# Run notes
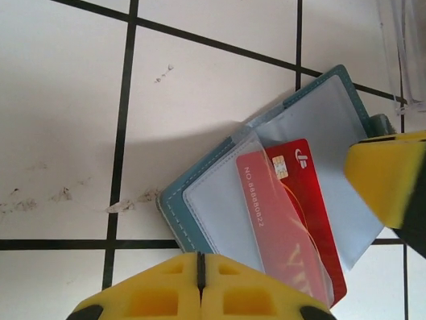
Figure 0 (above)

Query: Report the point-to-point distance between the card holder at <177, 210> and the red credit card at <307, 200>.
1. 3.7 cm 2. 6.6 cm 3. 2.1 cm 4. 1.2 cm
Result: 2.
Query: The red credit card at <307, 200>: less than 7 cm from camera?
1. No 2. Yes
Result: 1.
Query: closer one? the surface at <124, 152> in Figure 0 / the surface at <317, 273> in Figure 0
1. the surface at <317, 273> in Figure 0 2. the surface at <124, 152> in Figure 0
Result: 2.
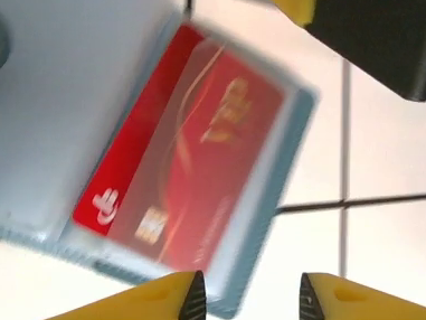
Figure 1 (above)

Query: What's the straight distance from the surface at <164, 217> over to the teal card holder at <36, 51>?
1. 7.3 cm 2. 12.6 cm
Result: 1.
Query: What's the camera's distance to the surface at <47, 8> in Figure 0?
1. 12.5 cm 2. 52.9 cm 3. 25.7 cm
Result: 1.
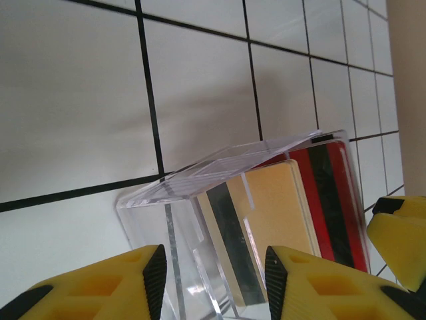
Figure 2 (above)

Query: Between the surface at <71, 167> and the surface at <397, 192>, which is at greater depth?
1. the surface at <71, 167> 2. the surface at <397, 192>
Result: 2.
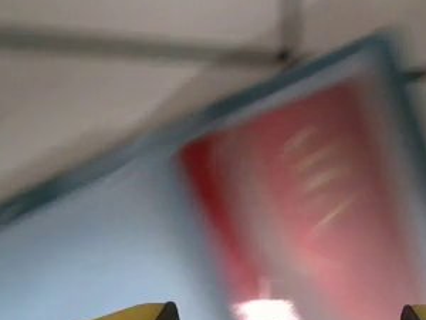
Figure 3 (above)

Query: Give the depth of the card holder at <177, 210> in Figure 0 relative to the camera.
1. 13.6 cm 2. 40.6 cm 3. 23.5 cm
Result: 1.
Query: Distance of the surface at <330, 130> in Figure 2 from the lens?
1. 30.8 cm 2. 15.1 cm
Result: 1.
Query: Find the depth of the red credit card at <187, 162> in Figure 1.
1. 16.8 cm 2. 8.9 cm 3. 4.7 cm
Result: 1.
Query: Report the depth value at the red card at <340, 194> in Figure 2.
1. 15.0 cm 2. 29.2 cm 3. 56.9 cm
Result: 1.
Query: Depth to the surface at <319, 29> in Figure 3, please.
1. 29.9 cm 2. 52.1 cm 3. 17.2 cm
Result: 3.
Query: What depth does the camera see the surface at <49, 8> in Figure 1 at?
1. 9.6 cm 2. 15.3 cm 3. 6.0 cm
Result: 2.
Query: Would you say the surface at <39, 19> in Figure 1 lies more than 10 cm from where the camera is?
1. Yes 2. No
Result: 1.
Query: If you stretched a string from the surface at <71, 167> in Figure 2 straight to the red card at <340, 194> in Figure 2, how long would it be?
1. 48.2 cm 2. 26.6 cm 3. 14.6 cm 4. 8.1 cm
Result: 3.
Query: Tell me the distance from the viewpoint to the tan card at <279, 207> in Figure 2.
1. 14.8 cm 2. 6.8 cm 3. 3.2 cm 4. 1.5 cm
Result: 1.
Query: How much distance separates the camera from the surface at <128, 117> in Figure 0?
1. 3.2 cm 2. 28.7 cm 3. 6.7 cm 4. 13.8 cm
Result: 4.
